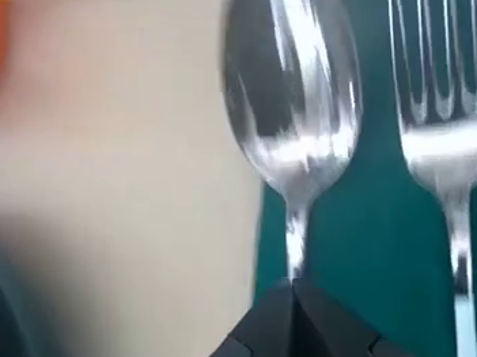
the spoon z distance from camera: 119mm
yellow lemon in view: no
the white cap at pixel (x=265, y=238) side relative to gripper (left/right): not in this picture
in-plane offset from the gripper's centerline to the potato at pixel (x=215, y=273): potato not visible
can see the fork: yes
